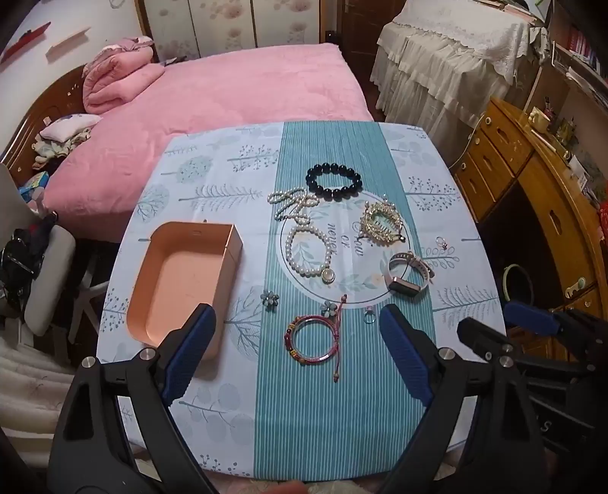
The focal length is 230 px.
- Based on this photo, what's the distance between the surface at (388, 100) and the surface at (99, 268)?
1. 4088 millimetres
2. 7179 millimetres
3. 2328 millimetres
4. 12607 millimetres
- 3
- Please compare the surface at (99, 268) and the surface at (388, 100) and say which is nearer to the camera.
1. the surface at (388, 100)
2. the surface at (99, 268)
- 2
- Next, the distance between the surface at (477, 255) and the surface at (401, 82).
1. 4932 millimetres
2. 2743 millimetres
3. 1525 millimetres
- 3
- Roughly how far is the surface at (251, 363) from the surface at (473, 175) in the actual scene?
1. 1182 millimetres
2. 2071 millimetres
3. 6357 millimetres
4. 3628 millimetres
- 1
